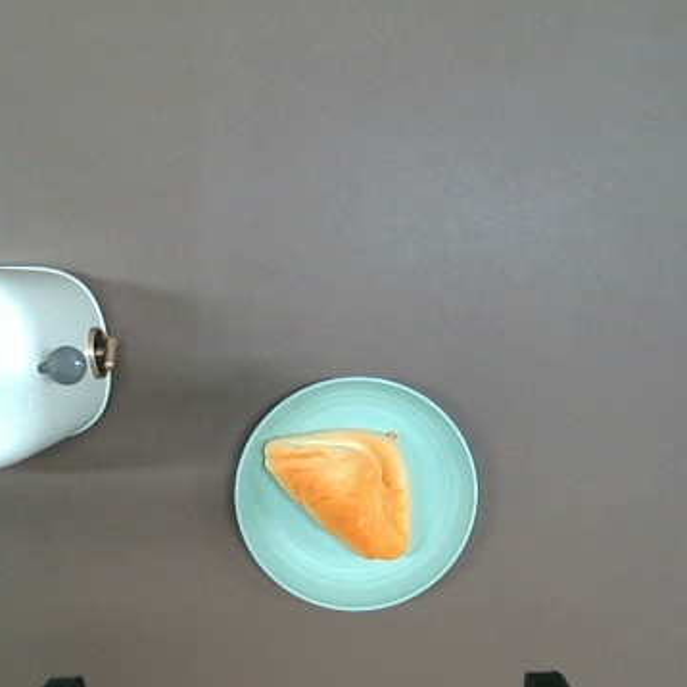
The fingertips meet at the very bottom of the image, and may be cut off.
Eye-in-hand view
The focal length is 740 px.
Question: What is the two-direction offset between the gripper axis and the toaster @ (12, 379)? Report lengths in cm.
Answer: 20.3 cm to the left and 3.7 cm up.

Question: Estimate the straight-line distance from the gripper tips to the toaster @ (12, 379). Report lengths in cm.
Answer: 36.3 cm.

